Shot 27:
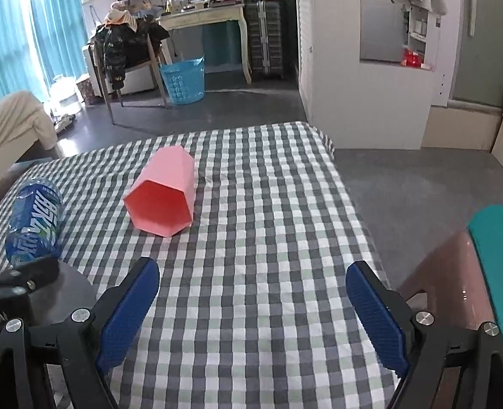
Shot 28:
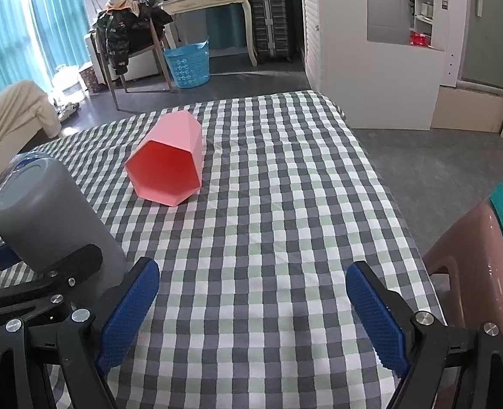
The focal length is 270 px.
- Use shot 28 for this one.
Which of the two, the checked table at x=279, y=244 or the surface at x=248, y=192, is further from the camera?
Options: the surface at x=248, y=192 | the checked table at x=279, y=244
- the surface at x=248, y=192
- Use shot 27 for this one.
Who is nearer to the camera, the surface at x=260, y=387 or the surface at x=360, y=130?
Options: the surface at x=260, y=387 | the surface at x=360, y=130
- the surface at x=260, y=387
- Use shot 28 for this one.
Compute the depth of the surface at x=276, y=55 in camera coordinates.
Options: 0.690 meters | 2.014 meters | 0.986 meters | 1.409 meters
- 2.014 meters
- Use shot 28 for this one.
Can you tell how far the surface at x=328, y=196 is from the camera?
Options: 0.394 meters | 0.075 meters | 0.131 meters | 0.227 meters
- 0.227 meters
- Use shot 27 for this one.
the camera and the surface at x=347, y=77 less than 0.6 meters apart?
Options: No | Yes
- No
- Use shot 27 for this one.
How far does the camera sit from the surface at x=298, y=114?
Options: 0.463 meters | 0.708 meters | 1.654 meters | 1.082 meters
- 1.654 meters
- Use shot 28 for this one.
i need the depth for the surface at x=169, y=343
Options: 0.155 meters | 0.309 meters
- 0.155 meters
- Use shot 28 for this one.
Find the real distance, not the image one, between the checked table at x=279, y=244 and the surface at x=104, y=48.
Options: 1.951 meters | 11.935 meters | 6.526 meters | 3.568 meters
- 1.951 meters
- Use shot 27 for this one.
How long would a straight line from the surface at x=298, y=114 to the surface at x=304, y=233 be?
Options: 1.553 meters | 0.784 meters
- 1.553 meters
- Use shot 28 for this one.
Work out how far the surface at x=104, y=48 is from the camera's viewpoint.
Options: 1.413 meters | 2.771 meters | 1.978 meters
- 1.413 meters
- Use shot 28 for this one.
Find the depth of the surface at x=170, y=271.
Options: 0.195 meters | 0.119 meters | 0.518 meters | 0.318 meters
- 0.195 meters
